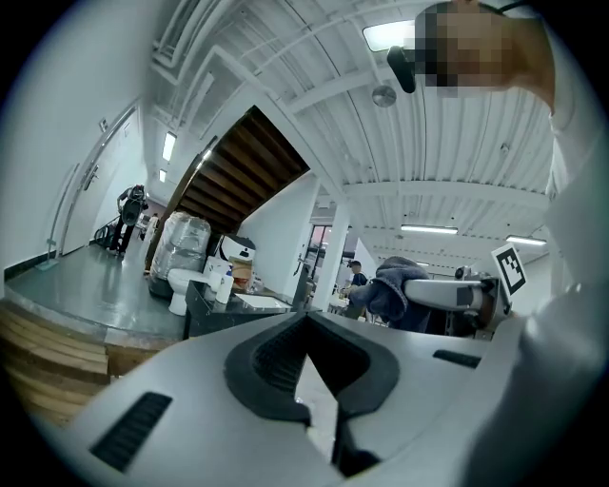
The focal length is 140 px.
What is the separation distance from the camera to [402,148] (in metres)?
1.440

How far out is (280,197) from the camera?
2.563 m

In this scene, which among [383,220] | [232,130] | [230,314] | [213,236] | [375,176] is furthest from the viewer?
[383,220]

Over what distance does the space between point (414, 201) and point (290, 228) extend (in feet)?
7.700

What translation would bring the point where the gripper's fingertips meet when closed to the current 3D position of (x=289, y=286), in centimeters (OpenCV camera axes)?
(-21.4, 56.5, 180.8)

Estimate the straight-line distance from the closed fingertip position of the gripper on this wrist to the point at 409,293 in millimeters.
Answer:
107

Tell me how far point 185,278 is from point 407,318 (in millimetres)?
1704

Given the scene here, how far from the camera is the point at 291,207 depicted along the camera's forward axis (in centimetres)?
229.6

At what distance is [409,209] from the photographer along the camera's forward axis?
2546 mm

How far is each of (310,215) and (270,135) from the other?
1.268 m

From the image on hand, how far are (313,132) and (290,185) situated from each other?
1062 millimetres

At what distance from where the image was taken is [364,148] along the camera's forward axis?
1668 mm

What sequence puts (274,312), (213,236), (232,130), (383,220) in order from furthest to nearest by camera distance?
1. (383,220)
2. (213,236)
3. (232,130)
4. (274,312)

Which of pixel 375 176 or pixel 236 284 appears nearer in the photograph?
pixel 236 284

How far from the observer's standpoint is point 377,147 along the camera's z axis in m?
1.582

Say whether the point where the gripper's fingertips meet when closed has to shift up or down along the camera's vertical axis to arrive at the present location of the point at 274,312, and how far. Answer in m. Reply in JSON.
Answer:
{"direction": "down", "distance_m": 0.366}

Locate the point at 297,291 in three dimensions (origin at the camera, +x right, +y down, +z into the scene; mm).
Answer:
(-126, 854, 2390)

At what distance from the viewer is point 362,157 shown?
1830 mm

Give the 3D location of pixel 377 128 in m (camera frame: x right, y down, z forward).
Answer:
(0.855, -1.336, 1.327)

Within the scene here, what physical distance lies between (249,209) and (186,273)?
1.754 meters

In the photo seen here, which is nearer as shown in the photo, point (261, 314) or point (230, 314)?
point (230, 314)

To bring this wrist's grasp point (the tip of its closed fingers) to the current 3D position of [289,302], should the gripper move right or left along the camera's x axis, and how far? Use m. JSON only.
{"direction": "left", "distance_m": 0.139}

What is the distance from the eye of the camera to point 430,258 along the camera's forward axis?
13.349ft

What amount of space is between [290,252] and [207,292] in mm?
1328

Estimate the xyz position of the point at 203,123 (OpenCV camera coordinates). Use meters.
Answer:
(-1.588, -1.864, 1.575)

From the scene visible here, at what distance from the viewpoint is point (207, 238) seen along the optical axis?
173.7 cm

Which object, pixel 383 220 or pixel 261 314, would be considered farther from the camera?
pixel 383 220
